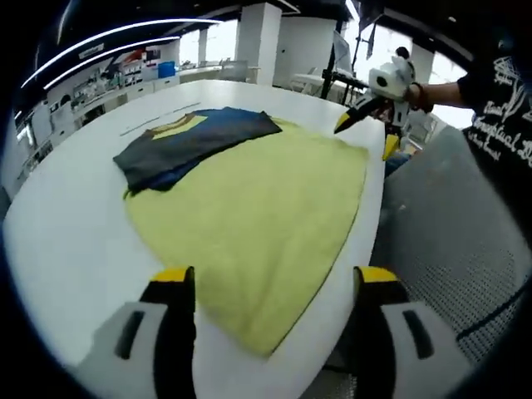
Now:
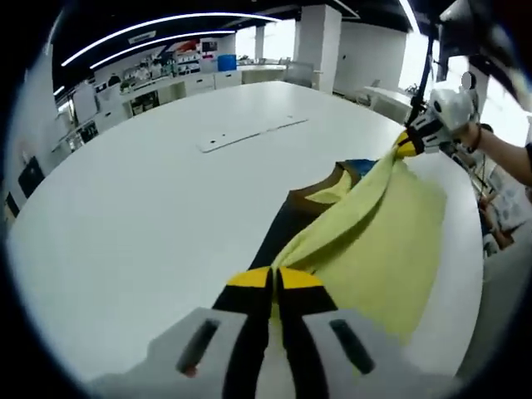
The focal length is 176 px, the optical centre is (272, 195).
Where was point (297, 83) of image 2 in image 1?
[232, 81]
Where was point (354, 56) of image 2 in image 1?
[293, 49]
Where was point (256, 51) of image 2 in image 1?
[199, 55]
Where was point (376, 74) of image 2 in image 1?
[312, 63]
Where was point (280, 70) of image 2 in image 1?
[216, 70]
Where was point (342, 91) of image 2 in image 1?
[279, 83]
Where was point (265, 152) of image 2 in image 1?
[156, 126]
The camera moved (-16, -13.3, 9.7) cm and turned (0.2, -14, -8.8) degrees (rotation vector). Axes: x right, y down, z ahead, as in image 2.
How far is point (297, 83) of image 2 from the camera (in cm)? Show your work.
Same point in image 1: (232, 81)
Lens distortion: too large to triangulate
Depth by eye ≈ 231.9 cm
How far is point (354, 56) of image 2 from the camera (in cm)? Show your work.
Same point in image 1: (293, 49)
Lens distortion: too large to triangulate
Depth by eye ≈ 322.6 cm
